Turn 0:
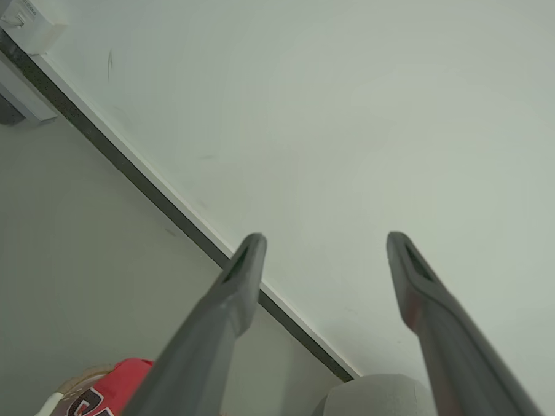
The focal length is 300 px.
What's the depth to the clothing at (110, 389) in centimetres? 36.9 cm
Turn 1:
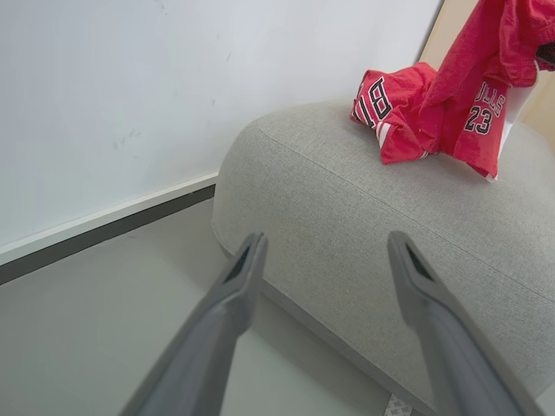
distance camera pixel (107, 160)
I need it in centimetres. 56.5 cm
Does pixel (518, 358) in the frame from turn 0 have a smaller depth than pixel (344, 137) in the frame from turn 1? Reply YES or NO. NO
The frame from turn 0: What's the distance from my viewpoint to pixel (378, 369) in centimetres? 93.7 cm
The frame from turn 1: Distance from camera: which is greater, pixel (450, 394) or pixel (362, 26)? Pixel (362, 26)
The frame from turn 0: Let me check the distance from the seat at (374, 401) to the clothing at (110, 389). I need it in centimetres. 51.0 cm
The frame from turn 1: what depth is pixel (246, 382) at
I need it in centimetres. 47.1 cm
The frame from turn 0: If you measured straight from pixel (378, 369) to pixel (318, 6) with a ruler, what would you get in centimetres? 102.0 cm
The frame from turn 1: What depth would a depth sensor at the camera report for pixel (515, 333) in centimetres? 28.7 cm
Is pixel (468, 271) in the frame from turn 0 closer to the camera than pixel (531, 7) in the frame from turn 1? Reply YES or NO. NO
